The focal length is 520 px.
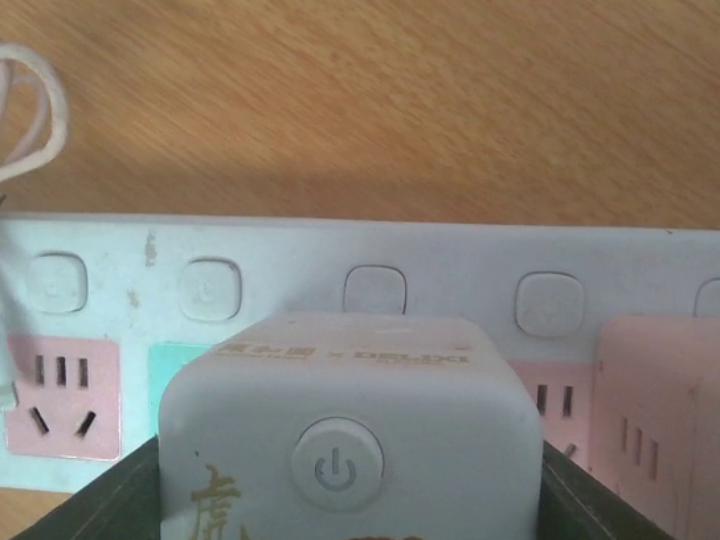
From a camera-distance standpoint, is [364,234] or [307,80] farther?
[307,80]

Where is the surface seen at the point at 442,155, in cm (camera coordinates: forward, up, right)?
(15.4, 3.3, 2.4)

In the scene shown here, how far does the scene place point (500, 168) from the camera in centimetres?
15.3

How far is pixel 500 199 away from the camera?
154mm

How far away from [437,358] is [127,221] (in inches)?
3.58

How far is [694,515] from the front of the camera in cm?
9.1

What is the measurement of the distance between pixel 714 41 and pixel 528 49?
50 mm

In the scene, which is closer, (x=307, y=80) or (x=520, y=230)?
(x=520, y=230)

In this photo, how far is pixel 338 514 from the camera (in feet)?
0.232

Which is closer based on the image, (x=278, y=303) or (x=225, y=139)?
(x=278, y=303)

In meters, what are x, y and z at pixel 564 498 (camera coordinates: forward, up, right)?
(0.067, -0.029, 0.026)

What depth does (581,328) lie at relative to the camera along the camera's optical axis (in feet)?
0.412

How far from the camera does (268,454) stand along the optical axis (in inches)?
2.82

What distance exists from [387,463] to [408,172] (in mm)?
101

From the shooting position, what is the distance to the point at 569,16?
0.148 meters

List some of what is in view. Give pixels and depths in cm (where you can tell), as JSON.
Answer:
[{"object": "long white power strip", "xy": [453, 265], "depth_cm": 12.6}, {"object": "pink cube", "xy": [691, 418]}, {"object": "plug", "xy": [347, 458], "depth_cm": 7.0}]

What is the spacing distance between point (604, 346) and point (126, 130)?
14.8cm

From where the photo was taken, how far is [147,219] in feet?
0.435
